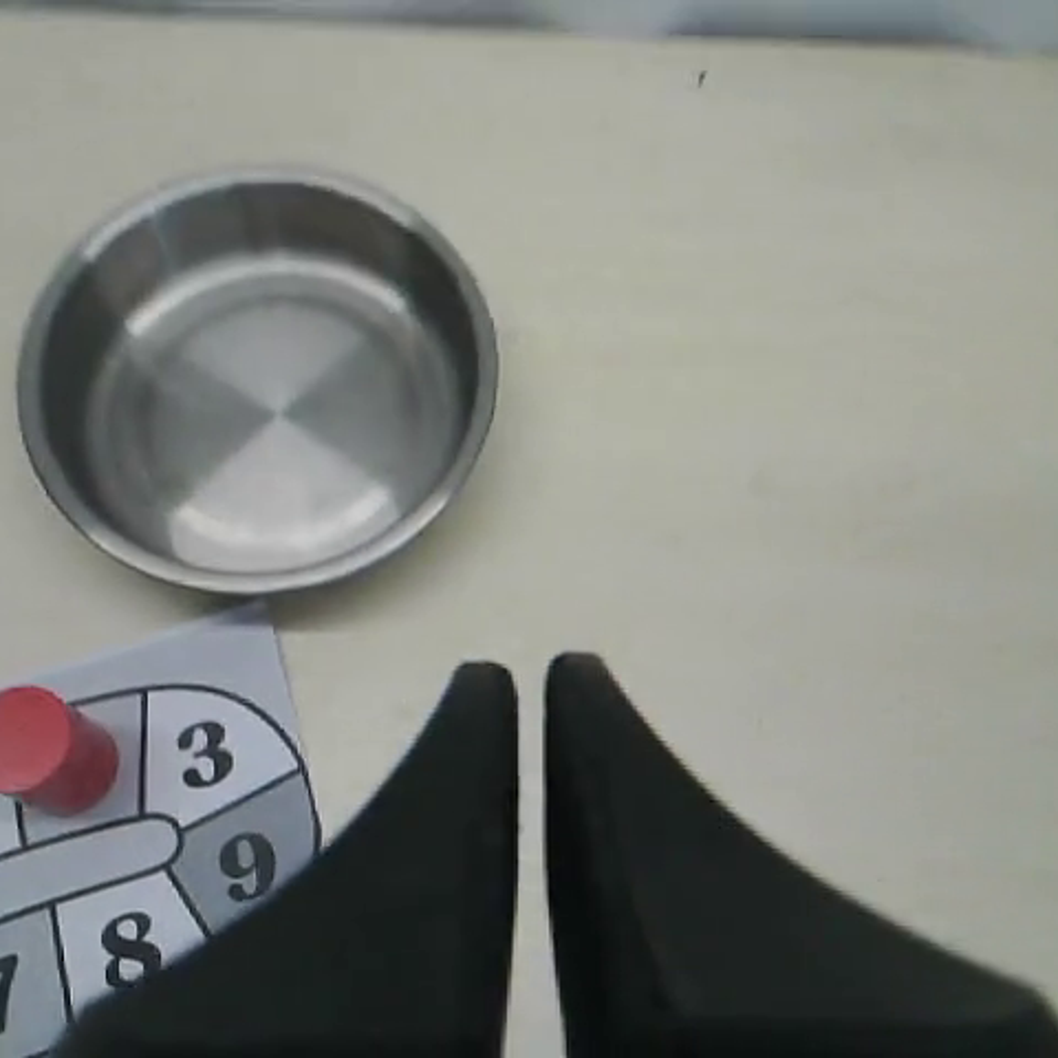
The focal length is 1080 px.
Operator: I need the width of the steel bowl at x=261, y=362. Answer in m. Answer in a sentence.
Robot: Side to side, the width of the steel bowl at x=261, y=362 is about 0.184 metres.
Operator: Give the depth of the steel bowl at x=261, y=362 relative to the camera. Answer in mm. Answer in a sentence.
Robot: From where the picture was taken, the steel bowl at x=261, y=362 is about 474 millimetres away.
